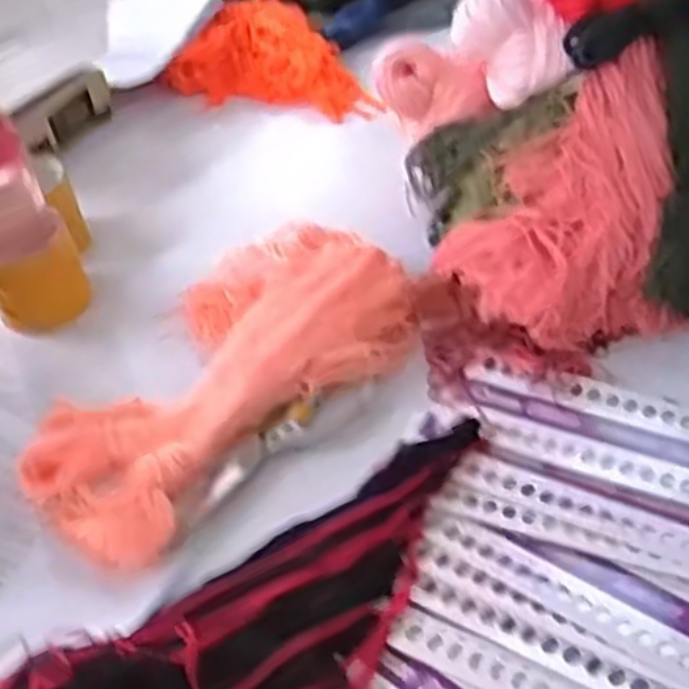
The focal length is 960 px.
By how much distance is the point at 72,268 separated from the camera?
83.9 centimetres

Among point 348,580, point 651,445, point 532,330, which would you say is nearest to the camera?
point 348,580

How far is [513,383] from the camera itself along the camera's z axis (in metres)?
0.72

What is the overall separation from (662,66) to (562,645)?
1.459 feet

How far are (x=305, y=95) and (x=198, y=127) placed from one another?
0.429ft

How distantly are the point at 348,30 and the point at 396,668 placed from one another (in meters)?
0.92

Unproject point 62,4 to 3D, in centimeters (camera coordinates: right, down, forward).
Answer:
(-32.3, -39.0, 108.6)

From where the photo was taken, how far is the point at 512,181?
758 mm

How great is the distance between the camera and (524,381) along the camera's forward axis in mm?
722

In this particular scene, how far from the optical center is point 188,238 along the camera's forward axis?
95.4 centimetres

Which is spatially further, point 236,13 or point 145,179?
point 236,13

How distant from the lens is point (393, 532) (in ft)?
2.07

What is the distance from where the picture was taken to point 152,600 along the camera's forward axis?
2.013 ft

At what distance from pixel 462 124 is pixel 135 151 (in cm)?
43.6

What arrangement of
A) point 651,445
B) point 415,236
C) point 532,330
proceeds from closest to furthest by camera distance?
point 651,445 < point 532,330 < point 415,236

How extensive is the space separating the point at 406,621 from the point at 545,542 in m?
0.11

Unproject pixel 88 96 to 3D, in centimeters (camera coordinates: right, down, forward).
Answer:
(-29.4, -28.5, 108.7)

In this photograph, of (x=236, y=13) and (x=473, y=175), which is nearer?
(x=473, y=175)

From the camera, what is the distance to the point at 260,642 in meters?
0.57

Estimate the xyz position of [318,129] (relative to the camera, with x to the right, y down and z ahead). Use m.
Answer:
(-0.030, -0.241, 1.070)

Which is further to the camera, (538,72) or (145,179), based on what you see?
(145,179)

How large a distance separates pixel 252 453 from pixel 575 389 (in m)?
0.24

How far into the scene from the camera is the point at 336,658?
0.57m
